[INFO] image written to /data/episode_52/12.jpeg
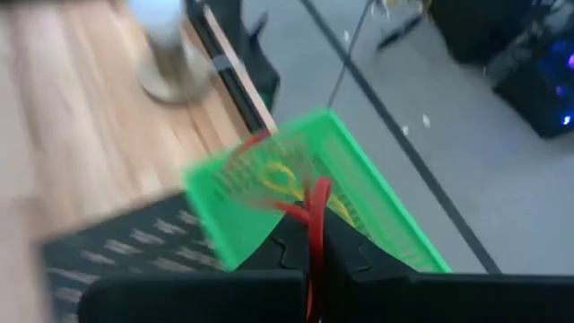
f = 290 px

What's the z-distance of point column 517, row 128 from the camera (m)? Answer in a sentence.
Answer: Relative to the camera, point column 517, row 128 sits at a depth of 1.81 metres.
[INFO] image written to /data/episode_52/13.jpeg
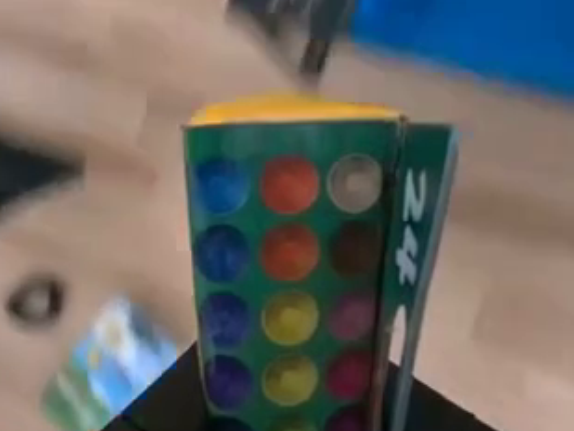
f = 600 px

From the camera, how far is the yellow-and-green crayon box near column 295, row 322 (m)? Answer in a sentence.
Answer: The distance between the lens and the yellow-and-green crayon box near column 295, row 322 is 0.08 metres.
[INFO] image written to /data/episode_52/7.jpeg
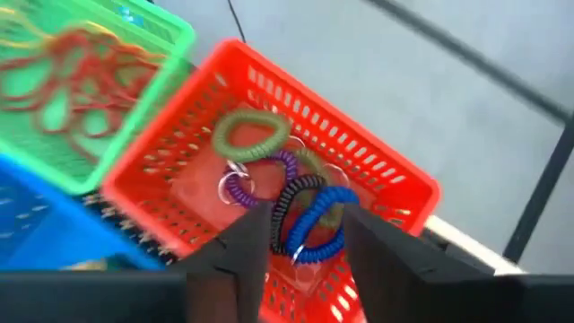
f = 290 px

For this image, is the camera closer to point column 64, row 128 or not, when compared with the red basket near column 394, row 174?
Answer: No
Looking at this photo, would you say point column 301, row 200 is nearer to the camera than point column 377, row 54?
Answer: Yes
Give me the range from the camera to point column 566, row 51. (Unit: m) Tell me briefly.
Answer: Point column 566, row 51 sits 0.47 metres from the camera.
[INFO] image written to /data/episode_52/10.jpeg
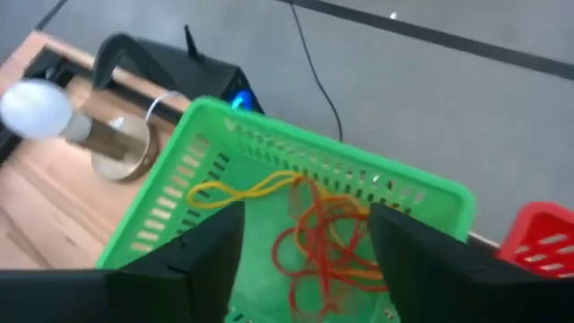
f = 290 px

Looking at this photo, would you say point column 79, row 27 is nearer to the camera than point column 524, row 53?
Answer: No
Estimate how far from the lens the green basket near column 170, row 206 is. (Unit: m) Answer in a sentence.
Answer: From the lens, the green basket near column 170, row 206 is about 0.19 metres away.
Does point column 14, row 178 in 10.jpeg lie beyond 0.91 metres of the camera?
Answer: No
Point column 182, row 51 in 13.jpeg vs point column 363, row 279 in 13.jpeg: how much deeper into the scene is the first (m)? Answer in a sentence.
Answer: The depth of point column 182, row 51 in 13.jpeg exceeds that of point column 363, row 279 in 13.jpeg by 0.37 metres.
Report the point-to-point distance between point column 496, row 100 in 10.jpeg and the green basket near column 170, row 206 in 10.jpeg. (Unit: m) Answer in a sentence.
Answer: Measured in 3D, the distance from point column 496, row 100 in 10.jpeg to the green basket near column 170, row 206 in 10.jpeg is 1.39 metres.
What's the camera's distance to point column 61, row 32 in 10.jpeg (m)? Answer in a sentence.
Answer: Along the camera's viewing axis, point column 61, row 32 in 10.jpeg is 1.96 metres out.
